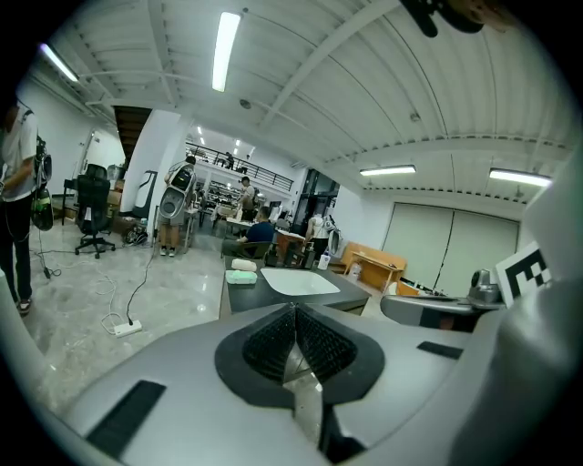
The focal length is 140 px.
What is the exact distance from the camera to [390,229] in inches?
141.43

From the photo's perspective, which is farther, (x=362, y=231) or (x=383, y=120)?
(x=362, y=231)

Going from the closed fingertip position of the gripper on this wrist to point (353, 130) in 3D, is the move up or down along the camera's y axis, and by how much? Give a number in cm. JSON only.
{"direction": "up", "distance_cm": 186.6}

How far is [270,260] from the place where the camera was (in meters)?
0.808

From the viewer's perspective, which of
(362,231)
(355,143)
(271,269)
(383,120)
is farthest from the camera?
(362,231)

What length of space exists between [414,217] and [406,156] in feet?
6.568

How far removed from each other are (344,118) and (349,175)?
2180 mm

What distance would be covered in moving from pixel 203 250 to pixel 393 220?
4.969 m

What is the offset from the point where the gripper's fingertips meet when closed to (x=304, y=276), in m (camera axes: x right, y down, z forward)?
(0.055, 0.190, 0.719)

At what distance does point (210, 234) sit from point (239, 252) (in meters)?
1.383

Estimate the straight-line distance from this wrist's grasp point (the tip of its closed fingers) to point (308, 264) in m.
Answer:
0.859

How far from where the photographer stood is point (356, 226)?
4453 mm

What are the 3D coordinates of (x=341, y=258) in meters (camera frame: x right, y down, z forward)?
(1.609, 0.730, 4.582)

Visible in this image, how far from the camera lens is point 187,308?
1.044 metres

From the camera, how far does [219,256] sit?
100.73 inches

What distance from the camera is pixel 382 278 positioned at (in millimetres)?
3306

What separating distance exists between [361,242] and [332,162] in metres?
2.625

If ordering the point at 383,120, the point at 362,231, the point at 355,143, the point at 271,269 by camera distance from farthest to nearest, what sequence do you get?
the point at 362,231 > the point at 355,143 > the point at 383,120 > the point at 271,269

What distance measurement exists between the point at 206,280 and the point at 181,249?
3.798ft

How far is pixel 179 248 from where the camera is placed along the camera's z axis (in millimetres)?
2219

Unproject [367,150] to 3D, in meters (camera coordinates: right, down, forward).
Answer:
(1.458, -1.727, 2.297)

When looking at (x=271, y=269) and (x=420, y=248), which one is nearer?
(x=271, y=269)

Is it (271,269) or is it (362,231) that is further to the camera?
(362,231)

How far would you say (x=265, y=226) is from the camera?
1.974 meters

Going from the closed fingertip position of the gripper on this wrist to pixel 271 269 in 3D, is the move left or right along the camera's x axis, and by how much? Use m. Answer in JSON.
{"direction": "left", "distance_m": 0.141}

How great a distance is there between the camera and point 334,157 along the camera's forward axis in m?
3.001

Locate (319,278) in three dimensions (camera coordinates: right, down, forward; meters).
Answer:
(0.157, 0.267, 0.845)
